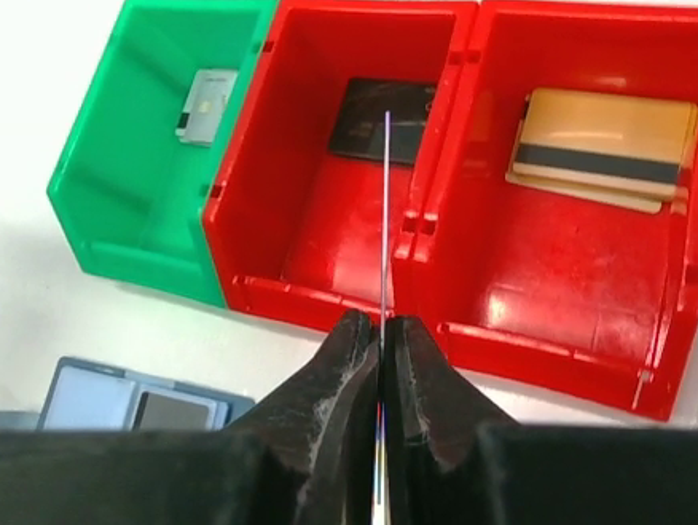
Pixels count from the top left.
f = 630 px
Input: Depth to the point at (617, 288), please. In centimeters, please.
Output: 32 cm.
Input: Determine whether the point at (274, 318) or the point at (126, 165) is closer to the camera.
Output: The point at (274, 318).
Input: The point at (244, 139) — depth (centimeters)?
Output: 34 cm.
Input: Tell me: the point at (102, 399) or the point at (692, 302), which is nearer the camera?
Output: The point at (692, 302).
